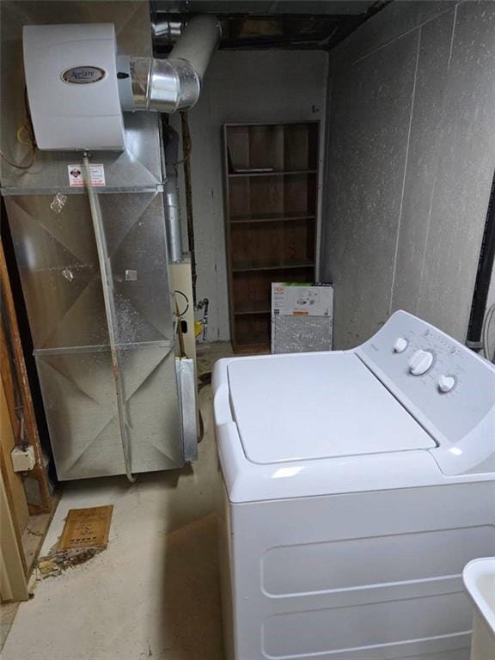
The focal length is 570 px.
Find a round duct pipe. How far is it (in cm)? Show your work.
Pixel: (173, 70)
Endpoints: (125, 109), (219, 27)
Size in the image = sqrt((219 - 125)**2 + (109 - 27)**2) = 125 px
Actual size ~ 42.6 cm
Depth = focal length * actual size / size in the image = 570 * 42.6 / 125 = 194.3 cm
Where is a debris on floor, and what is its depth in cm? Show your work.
Pixel: (77, 540)
Endpoints: (40, 577), (112, 506)
Size in the image = sqrt((112 - 40)**2 + (577 - 506)**2) = 101 px
Actual size ~ 37.7 cm
Depth = focal length * actual size / size in the image = 570 * 37.7 / 101 = 212.8 cm
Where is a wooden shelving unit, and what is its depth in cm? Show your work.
Pixel: (268, 218)
Endpoints: (253, 349), (278, 124)
Size in the image = sqrt((278 - 253)**2 + (349 - 124)**2) = 226 px
Actual size ~ 145.1 cm
Depth = focal length * actual size / size in the image = 570 * 145.1 / 226 = 366.0 cm
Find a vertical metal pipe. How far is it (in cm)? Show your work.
Pixel: (108, 313)
Endpoints: (85, 153), (131, 480)
Size in the image = sqrt((131 - 85)**2 + (480 - 153)**2) = 330 px
Actual size ~ 119.5 cm
Depth = focal length * actual size / size in the image = 570 * 119.5 / 330 = 206.4 cm
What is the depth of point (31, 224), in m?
1.981
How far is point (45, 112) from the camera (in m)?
1.754
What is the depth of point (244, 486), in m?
1.268
